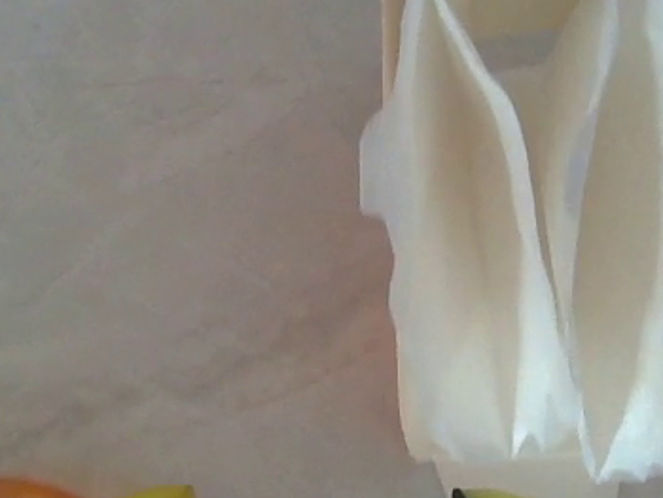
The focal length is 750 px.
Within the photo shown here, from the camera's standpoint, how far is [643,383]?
0.457ft

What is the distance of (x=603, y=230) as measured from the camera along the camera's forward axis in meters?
0.121

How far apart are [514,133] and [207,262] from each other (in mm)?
135

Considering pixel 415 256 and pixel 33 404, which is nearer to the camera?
pixel 415 256

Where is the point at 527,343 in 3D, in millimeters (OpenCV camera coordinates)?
(35, 17, 135)

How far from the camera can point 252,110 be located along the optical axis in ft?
0.769

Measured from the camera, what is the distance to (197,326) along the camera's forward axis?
228 millimetres

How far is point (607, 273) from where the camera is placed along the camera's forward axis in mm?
124

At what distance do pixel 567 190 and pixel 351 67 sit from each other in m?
0.130

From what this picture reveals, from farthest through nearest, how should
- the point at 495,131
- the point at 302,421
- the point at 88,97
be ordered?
the point at 88,97
the point at 302,421
the point at 495,131

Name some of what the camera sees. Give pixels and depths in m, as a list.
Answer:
- white filters (561,148): 0.114 m

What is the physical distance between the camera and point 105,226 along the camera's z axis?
23.5 cm

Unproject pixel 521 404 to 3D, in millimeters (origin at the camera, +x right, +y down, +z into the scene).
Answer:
(37, 30, 146)

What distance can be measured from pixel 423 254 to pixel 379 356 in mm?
96

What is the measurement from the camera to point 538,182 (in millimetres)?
120

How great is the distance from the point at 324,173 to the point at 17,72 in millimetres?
110

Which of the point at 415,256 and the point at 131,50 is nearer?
the point at 415,256

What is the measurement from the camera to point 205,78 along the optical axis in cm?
23.7
